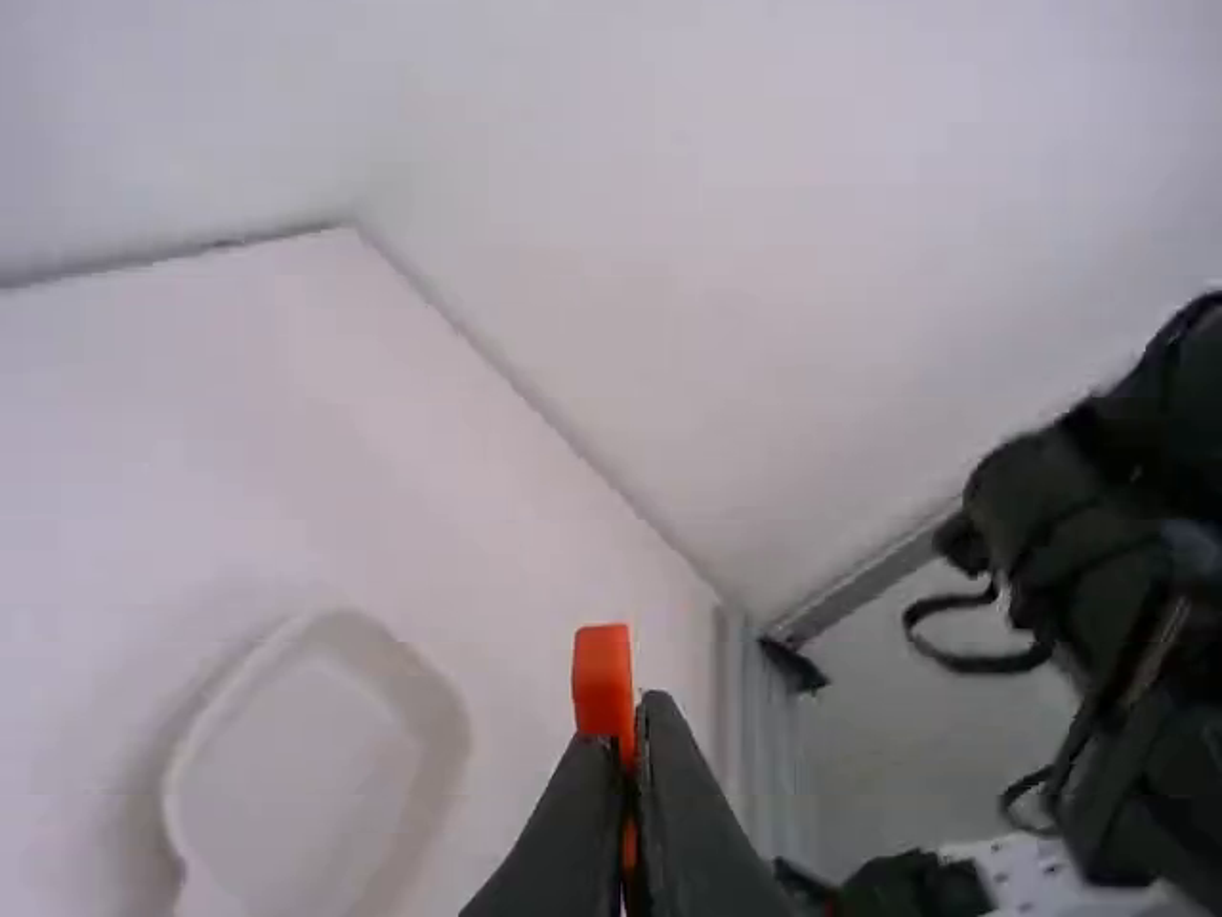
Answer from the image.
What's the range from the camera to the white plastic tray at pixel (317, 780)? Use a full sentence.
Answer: As far as I can tell, the white plastic tray at pixel (317, 780) is 42 cm from the camera.
